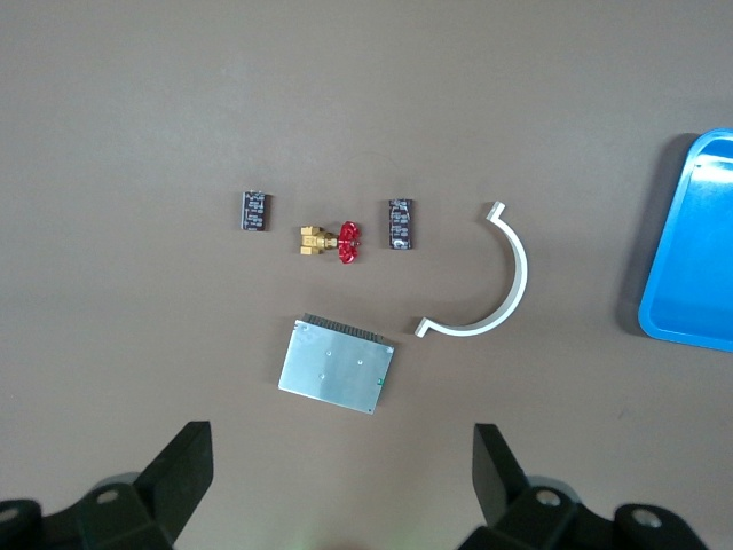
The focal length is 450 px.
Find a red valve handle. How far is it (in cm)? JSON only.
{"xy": [349, 234], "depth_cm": 53.7}
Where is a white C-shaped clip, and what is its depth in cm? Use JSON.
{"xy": [505, 309], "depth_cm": 57.1}
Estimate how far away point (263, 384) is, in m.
0.62
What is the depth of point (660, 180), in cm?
55.8
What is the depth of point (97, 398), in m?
0.62
